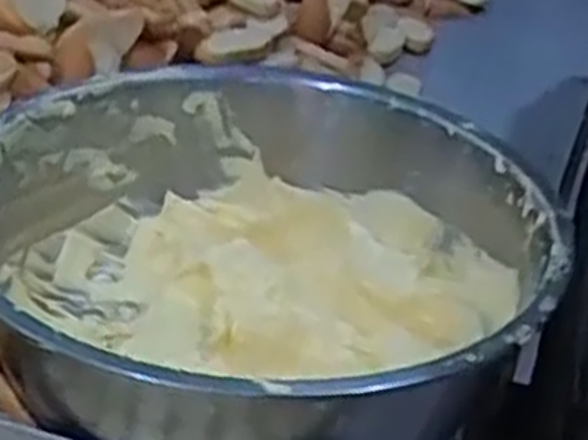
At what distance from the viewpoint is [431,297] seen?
746 mm

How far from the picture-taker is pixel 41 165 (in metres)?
0.746

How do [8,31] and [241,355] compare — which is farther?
[8,31]

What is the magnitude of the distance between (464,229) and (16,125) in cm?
32.3

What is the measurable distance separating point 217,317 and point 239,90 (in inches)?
7.96

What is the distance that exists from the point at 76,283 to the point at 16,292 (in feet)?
0.207

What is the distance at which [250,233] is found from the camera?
82.2 cm

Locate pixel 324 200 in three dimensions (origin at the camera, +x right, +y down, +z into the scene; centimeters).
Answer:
(2.4, -1.5, 83.1)

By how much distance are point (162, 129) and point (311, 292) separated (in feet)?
0.578

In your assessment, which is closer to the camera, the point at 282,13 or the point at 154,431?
the point at 154,431

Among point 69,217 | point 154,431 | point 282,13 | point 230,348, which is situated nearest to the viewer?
point 154,431

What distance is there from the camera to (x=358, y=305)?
746 mm

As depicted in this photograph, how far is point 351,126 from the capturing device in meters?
0.811

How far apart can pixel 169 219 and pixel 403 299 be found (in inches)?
7.66

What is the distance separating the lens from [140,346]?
71.1cm

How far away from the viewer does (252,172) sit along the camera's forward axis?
839mm

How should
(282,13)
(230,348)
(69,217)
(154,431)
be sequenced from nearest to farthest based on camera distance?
(154,431) → (230,348) → (69,217) → (282,13)

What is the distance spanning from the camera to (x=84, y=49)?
0.868 m

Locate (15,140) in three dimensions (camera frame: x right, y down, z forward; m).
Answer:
(-0.192, -0.055, 0.714)

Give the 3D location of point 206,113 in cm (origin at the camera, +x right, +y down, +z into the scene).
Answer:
(-6.9, -8.3, 81.5)

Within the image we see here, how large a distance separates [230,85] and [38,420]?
12.50 inches

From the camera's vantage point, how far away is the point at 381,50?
1.267 metres
